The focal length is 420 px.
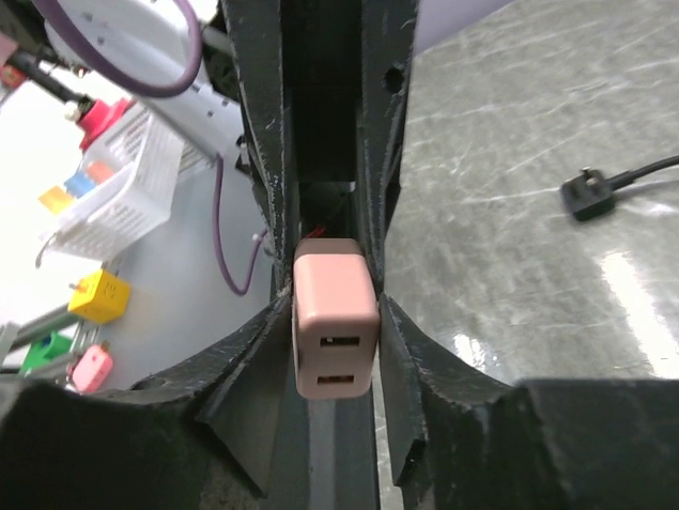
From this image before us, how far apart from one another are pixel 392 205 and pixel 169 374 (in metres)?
0.11

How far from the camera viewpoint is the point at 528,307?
1.108 ft

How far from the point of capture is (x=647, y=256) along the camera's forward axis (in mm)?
308

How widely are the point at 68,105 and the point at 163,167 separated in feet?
2.28

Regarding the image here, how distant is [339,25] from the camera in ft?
0.49

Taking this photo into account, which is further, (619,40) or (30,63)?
(30,63)

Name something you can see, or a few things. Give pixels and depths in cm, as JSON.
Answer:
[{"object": "plug", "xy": [589, 195], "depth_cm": 33.5}]

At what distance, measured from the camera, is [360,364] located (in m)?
0.14

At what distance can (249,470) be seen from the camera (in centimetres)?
9.1

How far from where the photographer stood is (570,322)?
1.032 ft

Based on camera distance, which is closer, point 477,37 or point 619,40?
point 619,40

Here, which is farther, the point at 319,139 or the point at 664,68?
the point at 664,68

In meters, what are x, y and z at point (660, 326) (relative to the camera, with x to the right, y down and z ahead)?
(0.220, 0.049, 0.281)

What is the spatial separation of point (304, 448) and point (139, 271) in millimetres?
501

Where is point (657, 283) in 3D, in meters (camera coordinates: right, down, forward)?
(0.229, 0.021, 0.295)

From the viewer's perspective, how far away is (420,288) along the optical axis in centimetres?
40.5

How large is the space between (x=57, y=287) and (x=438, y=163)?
845 mm

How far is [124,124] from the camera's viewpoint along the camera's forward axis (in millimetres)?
943
